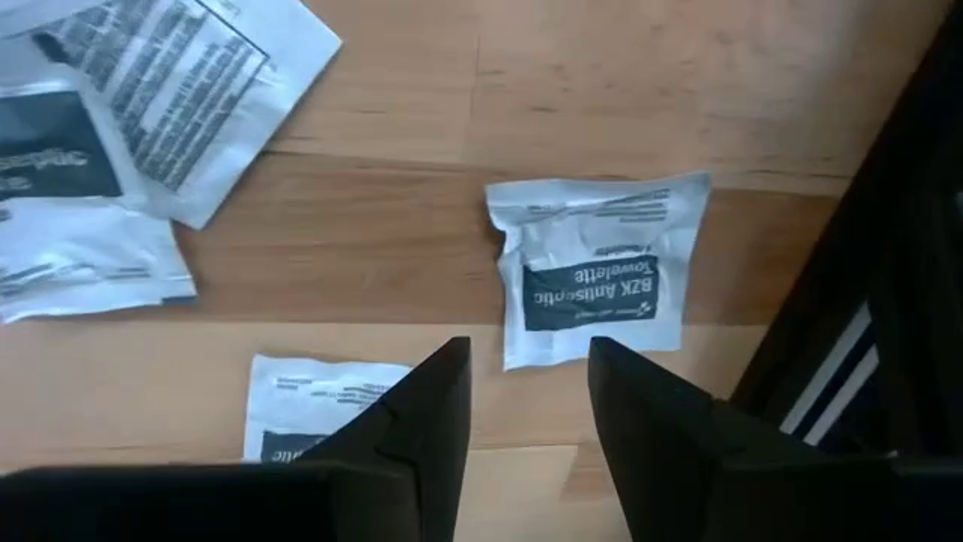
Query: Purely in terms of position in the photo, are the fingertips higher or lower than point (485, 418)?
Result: In the photo, the fingertips appear higher than point (485, 418).
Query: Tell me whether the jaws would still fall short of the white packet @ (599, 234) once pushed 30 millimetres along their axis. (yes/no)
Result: No
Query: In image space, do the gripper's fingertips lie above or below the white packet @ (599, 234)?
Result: In the shot, the gripper's fingertips are below the white packet @ (599, 234).
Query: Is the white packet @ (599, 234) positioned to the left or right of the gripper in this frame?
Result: To bring the tool in line with the white packet @ (599, 234), nudge it right.
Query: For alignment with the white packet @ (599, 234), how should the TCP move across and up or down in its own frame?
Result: In the gripper's own frame, pointing the fingers straight at the white packet @ (599, 234) calls for a shift of 16 millimetres right and 23 millimetres up.
